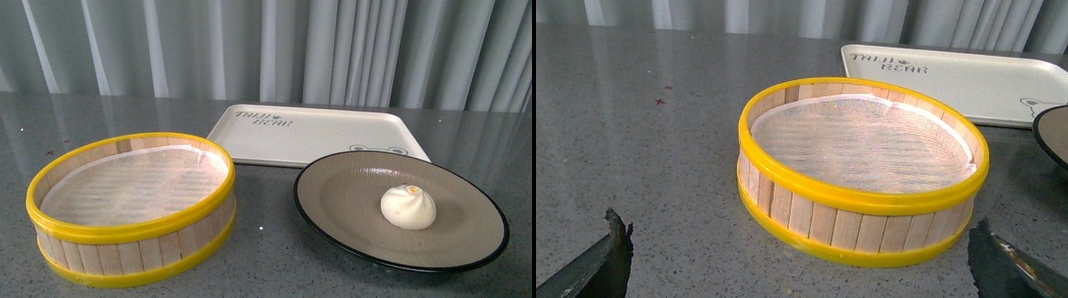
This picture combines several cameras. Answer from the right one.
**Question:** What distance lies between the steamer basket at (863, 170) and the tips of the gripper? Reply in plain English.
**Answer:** About 275 mm straight-line.

